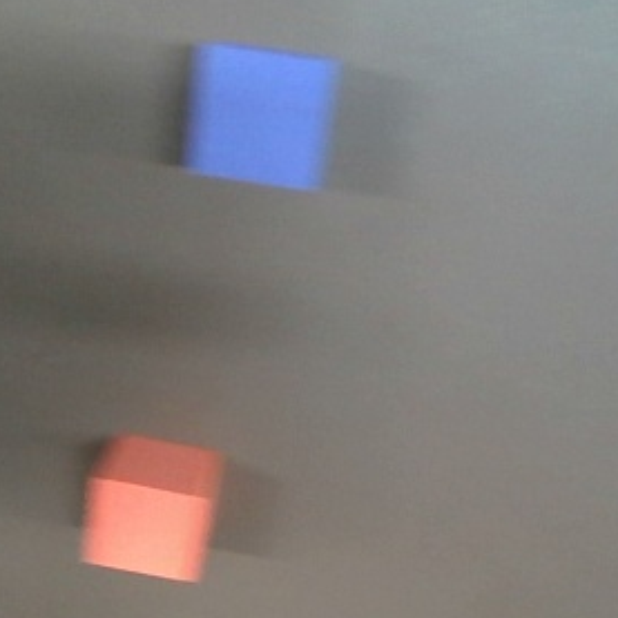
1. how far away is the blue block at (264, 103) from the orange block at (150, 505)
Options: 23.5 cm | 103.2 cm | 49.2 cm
23.5 cm
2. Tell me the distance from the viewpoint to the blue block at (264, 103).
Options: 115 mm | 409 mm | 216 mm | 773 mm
409 mm
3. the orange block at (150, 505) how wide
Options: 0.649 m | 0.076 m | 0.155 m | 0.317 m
0.076 m
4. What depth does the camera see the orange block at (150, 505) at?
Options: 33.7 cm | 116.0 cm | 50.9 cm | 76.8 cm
50.9 cm
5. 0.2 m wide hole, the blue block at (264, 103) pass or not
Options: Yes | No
Yes
